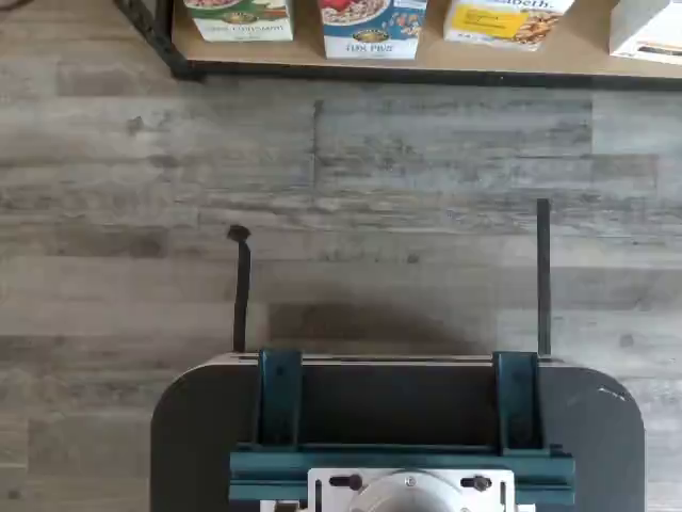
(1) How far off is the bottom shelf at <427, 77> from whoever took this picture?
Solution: 95.5 centimeters.
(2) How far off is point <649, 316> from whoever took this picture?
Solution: 98.1 centimeters.
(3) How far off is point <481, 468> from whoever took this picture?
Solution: 59.1 centimeters.
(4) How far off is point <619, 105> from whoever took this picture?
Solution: 98.6 centimeters.
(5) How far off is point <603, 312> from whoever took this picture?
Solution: 98.1 centimeters.
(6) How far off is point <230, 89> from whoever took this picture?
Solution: 99.6 centimeters.
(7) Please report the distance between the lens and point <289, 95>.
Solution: 99.4 centimeters.
